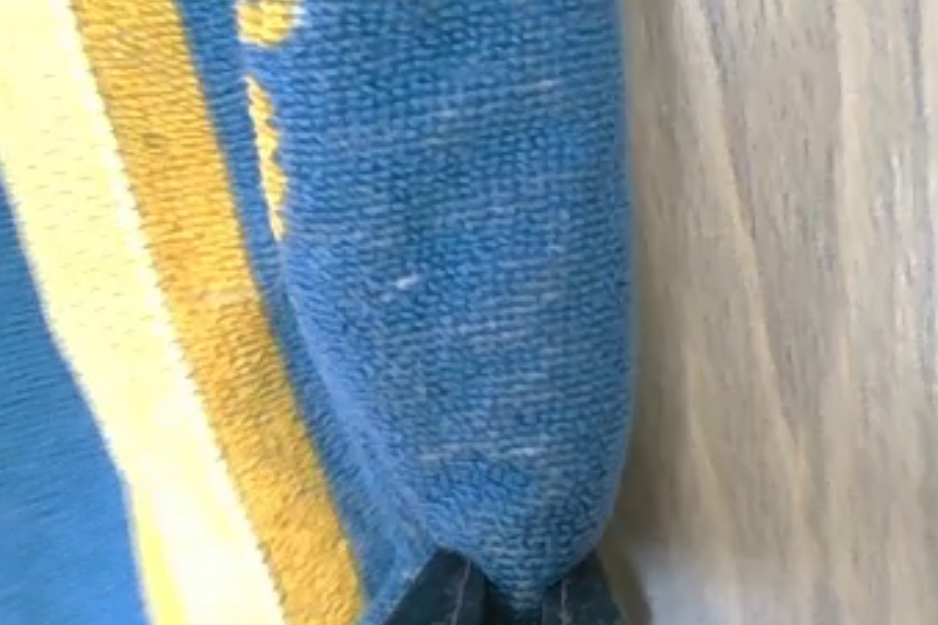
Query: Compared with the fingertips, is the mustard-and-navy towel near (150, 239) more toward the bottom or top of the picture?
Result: top
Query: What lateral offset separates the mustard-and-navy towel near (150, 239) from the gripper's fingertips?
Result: 4.7 centimeters left
